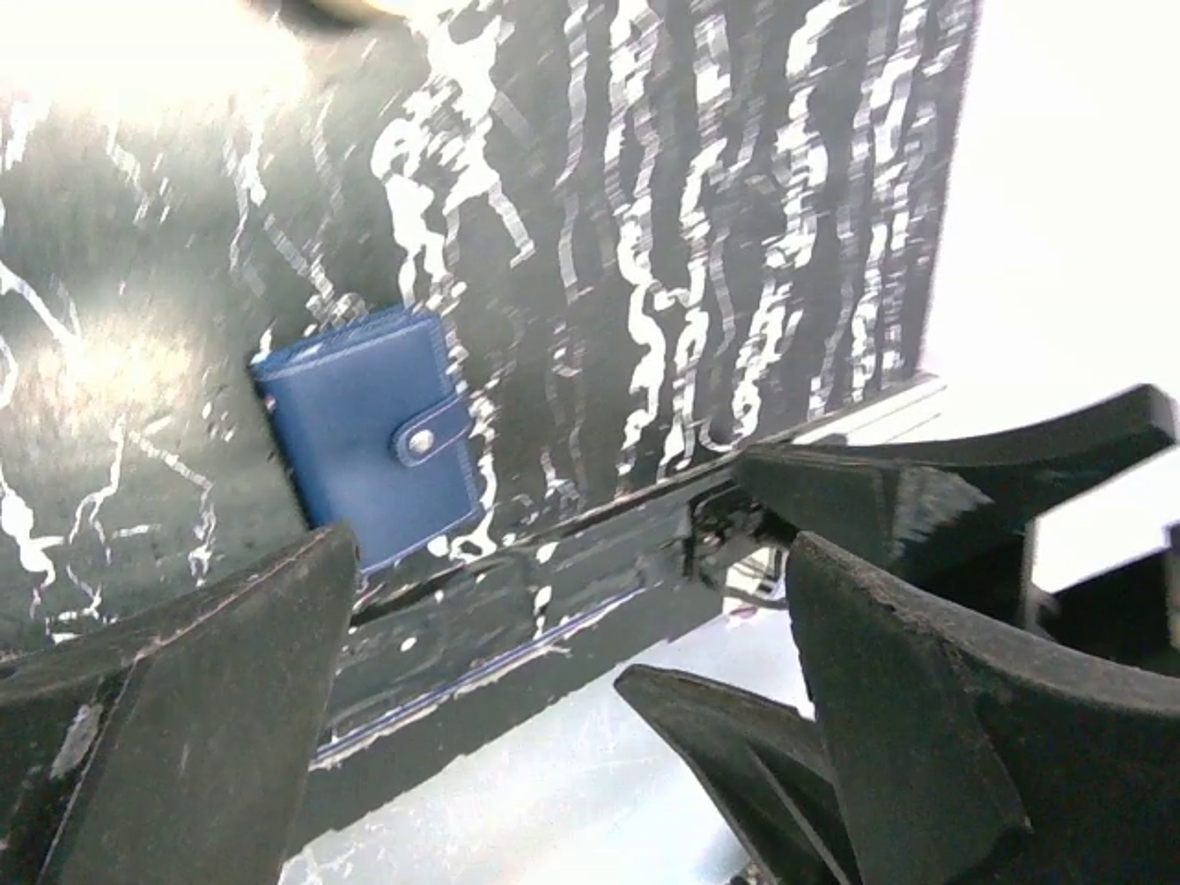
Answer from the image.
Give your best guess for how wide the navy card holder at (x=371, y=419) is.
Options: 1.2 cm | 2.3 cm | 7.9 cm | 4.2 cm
7.9 cm
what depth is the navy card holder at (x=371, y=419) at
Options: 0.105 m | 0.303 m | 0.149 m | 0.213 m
0.303 m
